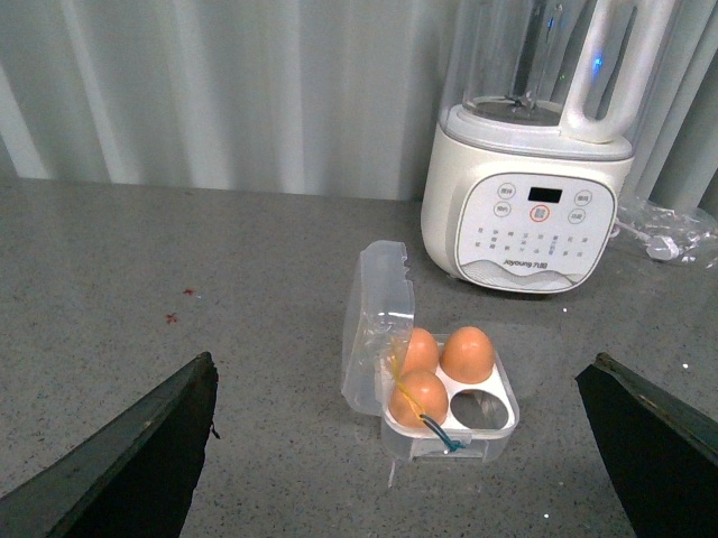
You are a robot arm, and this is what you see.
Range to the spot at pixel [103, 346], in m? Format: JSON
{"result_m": 0.406}

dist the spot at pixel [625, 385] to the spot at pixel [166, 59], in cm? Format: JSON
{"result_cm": 70.7}

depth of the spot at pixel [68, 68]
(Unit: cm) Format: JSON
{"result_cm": 63.7}

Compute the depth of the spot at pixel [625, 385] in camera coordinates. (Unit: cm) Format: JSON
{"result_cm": 8.5}

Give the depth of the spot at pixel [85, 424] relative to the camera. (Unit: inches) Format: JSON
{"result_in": 13.1}

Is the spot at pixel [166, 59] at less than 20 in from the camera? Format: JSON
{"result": false}

